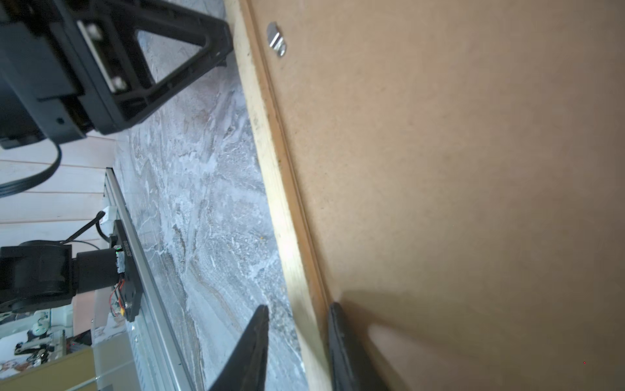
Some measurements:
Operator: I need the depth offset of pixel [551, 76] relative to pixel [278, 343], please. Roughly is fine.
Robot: -3 inches
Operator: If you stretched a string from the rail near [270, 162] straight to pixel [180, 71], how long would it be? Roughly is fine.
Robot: 3 inches
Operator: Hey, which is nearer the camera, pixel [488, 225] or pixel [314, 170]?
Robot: pixel [488, 225]
